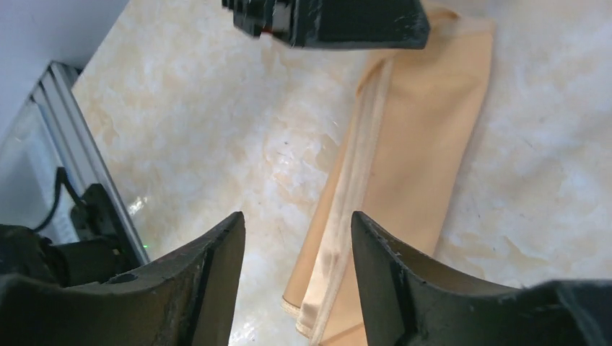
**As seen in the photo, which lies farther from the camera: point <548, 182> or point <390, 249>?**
Point <548, 182>

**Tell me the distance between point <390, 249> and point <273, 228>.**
Roughly 19.4 centimetres

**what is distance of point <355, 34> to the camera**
Roughly 14.3 centimetres

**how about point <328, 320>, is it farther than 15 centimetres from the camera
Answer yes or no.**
Yes

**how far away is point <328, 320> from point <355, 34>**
Roughly 19.2 centimetres

